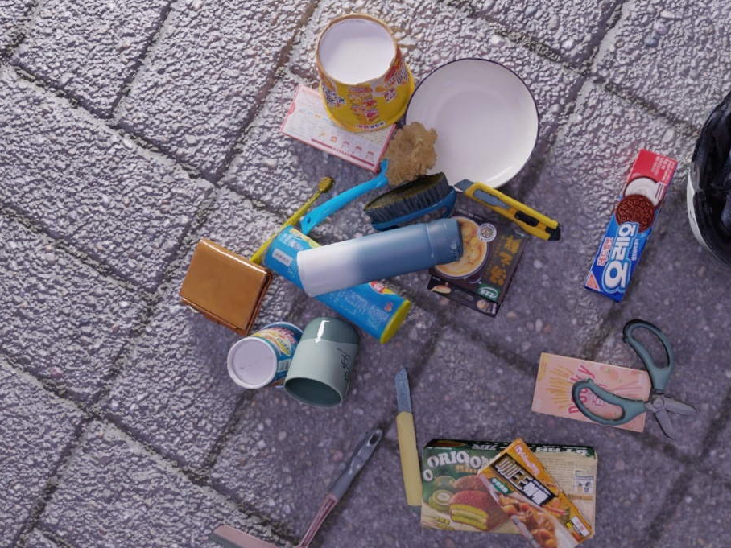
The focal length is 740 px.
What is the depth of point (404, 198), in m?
1.008
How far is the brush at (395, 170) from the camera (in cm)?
103.6
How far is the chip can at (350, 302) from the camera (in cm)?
105.2
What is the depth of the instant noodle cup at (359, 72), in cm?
101.5
